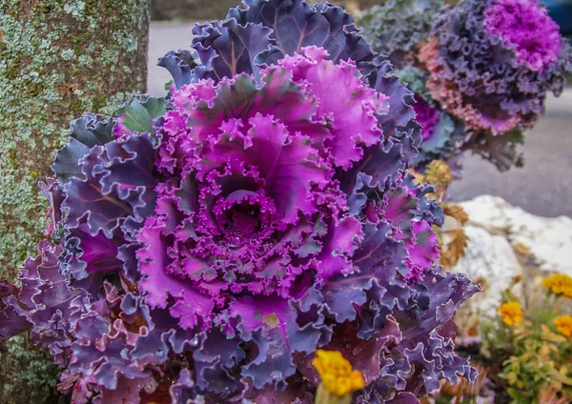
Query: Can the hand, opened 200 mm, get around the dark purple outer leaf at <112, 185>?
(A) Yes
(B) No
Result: (A) Yes
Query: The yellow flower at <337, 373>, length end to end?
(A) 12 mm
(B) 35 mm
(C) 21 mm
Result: (B) 35 mm
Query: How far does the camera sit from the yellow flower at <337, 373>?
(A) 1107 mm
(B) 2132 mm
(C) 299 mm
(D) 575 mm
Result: (D) 575 mm
